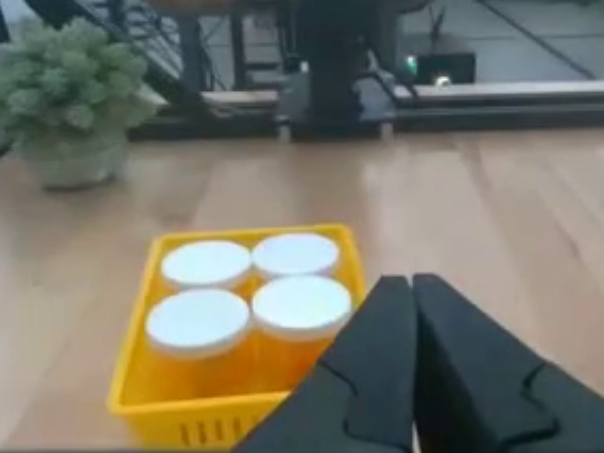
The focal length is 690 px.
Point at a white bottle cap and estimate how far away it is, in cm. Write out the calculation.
Location: (209, 264)
Edge pixels: (162, 264), (249, 264)
Size in the image = 249 - 162 = 87 px
True size: about 4.4 cm
Depth = focal length * true size / size in the image = 690 * 4.4 / 87 = 34.9 cm
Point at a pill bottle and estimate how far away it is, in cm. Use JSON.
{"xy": [303, 305], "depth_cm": 30.7}
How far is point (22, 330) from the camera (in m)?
0.41
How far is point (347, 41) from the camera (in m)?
0.70
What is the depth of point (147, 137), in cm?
72.4
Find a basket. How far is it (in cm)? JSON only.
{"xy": [175, 424], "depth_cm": 26.7}
